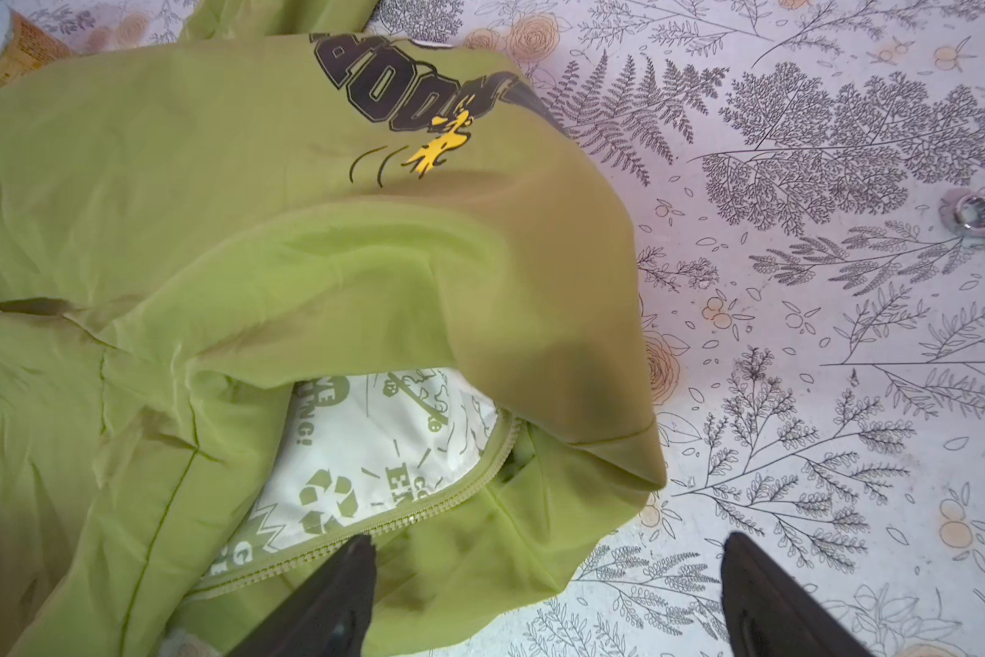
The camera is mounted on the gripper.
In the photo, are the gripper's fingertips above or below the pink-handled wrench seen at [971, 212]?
In the photo, the gripper's fingertips are below the pink-handled wrench seen at [971, 212].
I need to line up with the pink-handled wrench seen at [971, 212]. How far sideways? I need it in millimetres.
Around 227 millimetres right.
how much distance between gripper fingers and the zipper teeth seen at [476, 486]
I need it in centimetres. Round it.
10 centimetres.
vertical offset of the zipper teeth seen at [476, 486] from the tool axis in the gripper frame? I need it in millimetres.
The gripper should go 59 millimetres down.
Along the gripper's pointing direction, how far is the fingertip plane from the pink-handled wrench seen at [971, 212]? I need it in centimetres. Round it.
16 centimetres in the pointing direction.
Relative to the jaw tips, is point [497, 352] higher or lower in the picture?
In the picture, point [497, 352] appears higher than the jaw tips.
